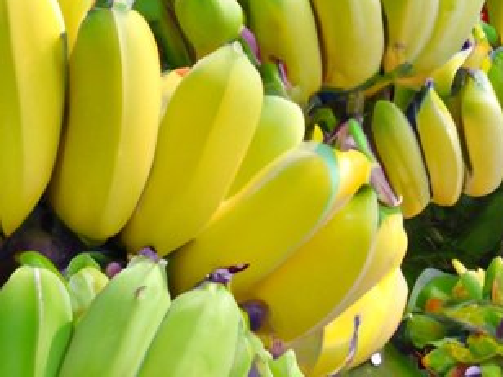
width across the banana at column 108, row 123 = 0.05m.
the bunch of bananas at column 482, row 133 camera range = 1.45m.
